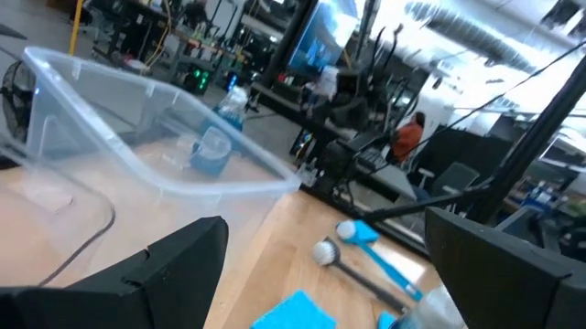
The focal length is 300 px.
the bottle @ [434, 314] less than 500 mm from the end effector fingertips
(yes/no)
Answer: yes
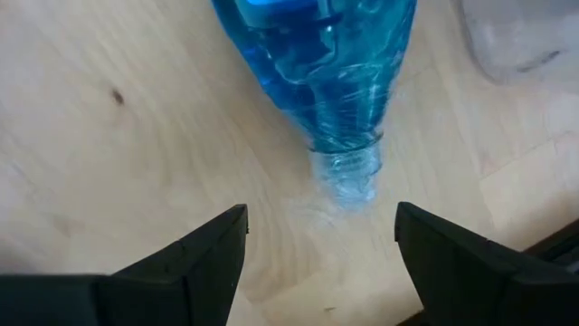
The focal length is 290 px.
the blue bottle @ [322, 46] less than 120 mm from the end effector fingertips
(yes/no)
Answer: yes
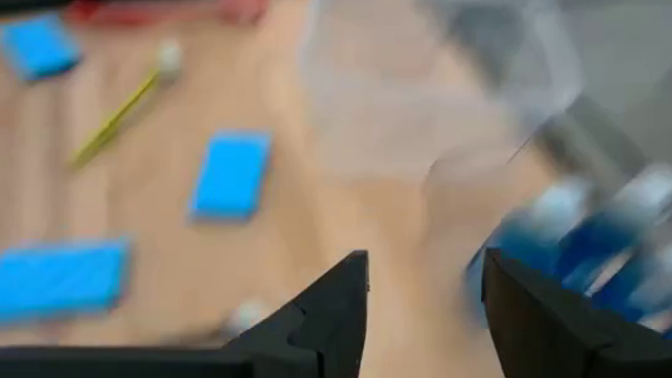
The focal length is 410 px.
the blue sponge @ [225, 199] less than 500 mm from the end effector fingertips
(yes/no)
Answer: yes
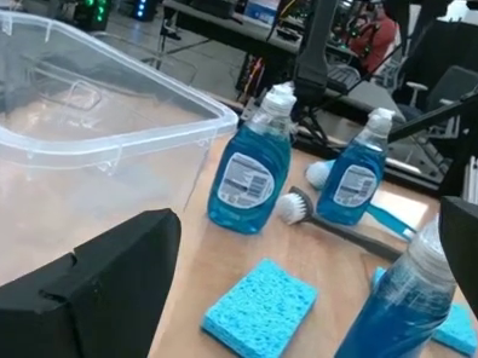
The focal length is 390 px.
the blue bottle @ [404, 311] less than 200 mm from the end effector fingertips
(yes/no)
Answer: yes
